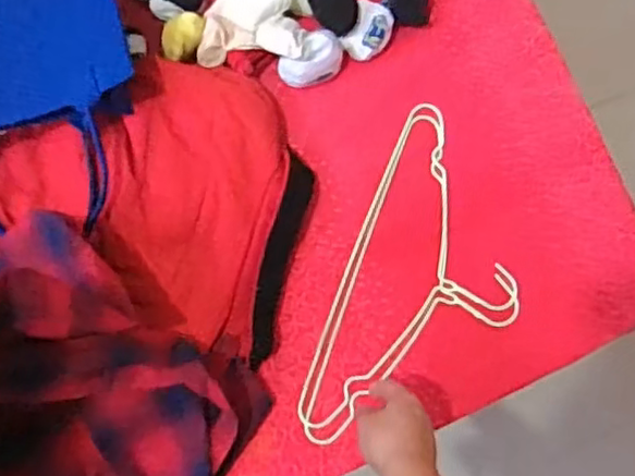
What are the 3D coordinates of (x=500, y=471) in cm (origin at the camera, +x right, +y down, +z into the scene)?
(34.8, 44.4, 133.6)

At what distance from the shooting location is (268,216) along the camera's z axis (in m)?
0.870

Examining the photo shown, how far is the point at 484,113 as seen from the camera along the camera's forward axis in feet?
3.076

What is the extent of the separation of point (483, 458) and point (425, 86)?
748 millimetres

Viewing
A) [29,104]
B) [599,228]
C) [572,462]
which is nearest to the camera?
[29,104]

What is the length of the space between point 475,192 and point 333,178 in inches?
7.39

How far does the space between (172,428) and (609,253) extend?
23.14 inches

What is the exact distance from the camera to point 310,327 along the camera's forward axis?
883mm

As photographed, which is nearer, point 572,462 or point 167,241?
point 167,241

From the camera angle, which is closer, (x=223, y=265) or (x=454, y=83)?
(x=223, y=265)

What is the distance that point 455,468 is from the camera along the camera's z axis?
1.320 m

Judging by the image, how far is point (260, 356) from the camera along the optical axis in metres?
0.870

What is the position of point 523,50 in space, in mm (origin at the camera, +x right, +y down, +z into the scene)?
(279, -254, 943)

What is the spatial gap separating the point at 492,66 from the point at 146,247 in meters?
0.516

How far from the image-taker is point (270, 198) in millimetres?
872

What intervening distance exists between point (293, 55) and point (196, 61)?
4.99 inches

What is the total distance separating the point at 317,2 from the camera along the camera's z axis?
0.915 m

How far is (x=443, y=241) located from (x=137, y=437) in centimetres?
44.2

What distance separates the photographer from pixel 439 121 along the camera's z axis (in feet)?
3.064

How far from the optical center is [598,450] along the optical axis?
1362 mm

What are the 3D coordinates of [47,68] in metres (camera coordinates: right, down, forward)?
(-0.308, -0.194, 0.802)

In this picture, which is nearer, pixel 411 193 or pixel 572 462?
pixel 411 193

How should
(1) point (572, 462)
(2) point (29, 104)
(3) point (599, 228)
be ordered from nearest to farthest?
(2) point (29, 104) → (3) point (599, 228) → (1) point (572, 462)
